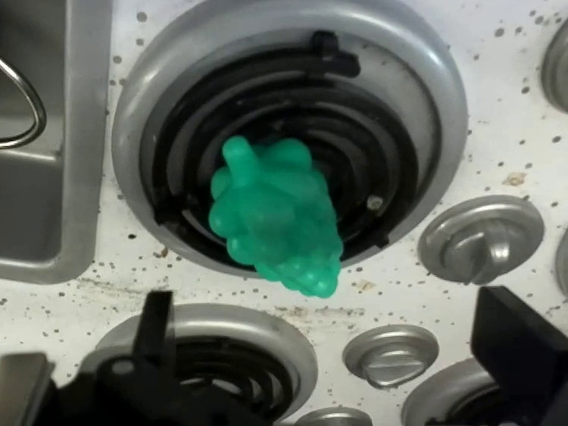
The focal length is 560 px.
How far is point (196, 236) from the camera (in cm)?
23.8
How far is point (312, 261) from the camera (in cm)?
18.3
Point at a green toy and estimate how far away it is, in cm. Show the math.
Position in the image: (272, 214)
Endpoints: (273, 280), (280, 140)
Apparent size = sqrt((280 - 273)^2 + (280 - 140)^2) = 140 px
True size ≈ 4.7 cm
Depth = focal length * true size / apparent size = 560 * 4.7 / 140 = 18.8 cm
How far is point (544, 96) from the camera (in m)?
0.20
